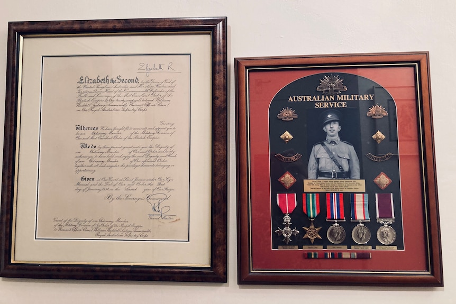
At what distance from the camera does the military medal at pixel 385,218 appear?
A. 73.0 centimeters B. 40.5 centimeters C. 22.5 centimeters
A
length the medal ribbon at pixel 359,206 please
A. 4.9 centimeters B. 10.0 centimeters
A
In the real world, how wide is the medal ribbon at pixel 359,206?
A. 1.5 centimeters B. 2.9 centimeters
B
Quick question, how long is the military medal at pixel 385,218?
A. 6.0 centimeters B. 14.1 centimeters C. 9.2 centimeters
C
